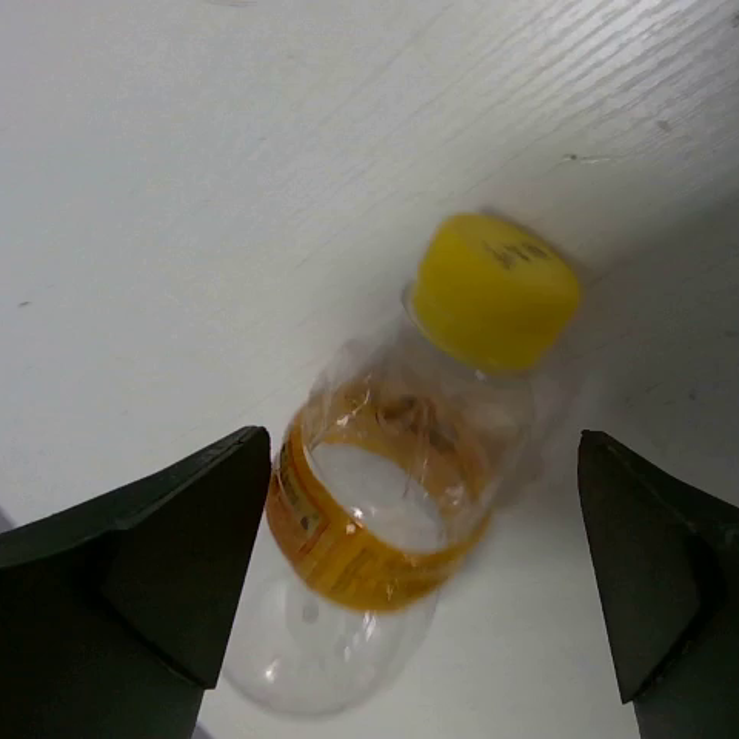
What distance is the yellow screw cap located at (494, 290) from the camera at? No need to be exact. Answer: Around 12 cm.
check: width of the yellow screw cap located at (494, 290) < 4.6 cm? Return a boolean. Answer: True
